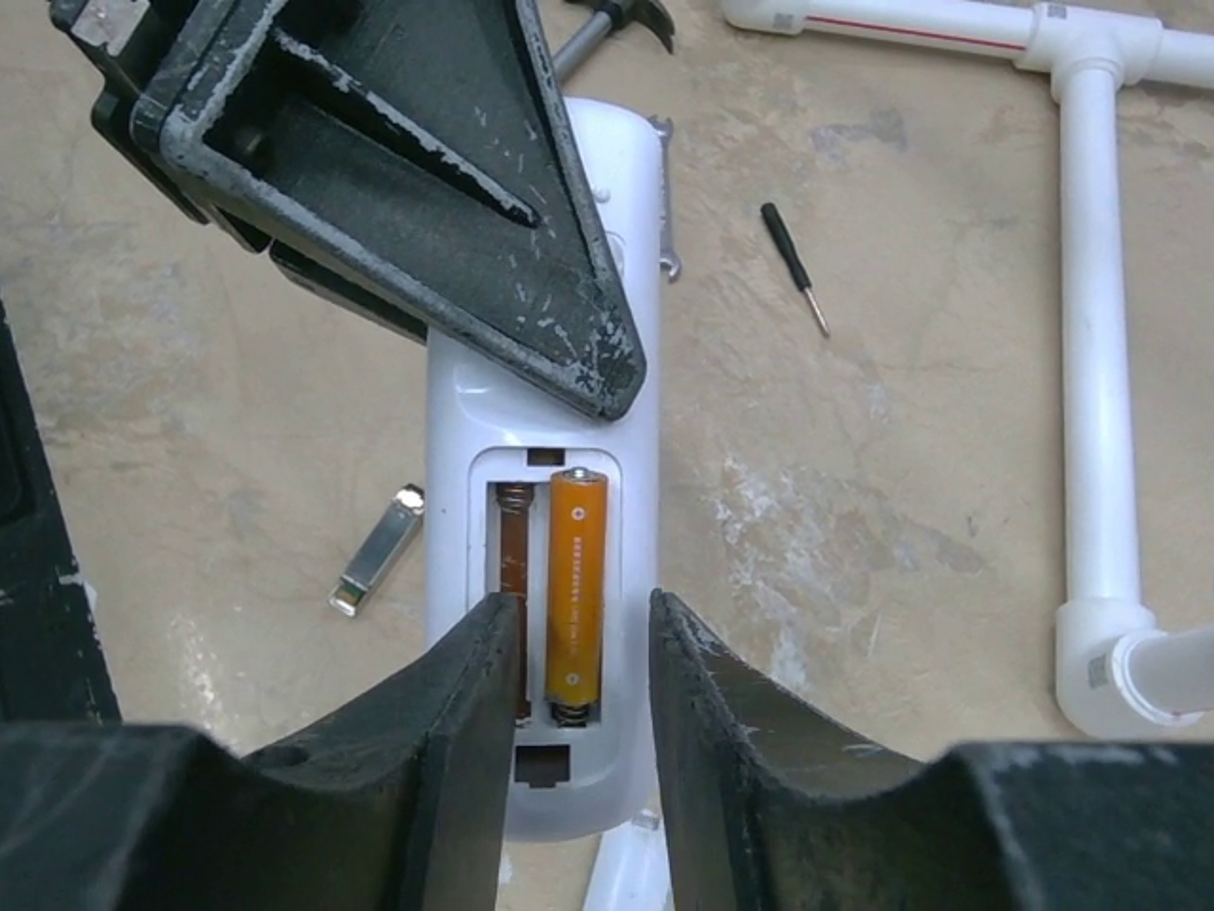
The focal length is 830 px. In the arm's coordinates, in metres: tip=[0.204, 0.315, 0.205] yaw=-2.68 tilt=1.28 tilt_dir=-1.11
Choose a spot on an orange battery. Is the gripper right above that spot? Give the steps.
Orange battery: pixel (577, 498)
Going straight down, the gripper lands at: (579, 613)
Offset right in the image ≈ 0.000 m
Offset up in the image ≈ 0.019 m
Image right, in the arm's axes = (cos(yaw), sin(yaw)) = (cos(-2.68), sin(-2.68)) = (-0.895, -0.445)
Image up, in the arm's axes = (-sin(yaw), cos(yaw)) = (0.445, -0.895)
Move = offset right × image right + offset up × image up = 0.000 × (-0.895, -0.445) + 0.019 × (0.445, -0.895) = (0.008, -0.017) m
Target = tip + move = (0.204, 0.315) + (0.008, -0.017) = (0.212, 0.298) m
Distance to move = √(0.008² + (-0.017)²) = 0.019 m
Lined up (within 0.02 m)? 0.019 < 0.02, so yes
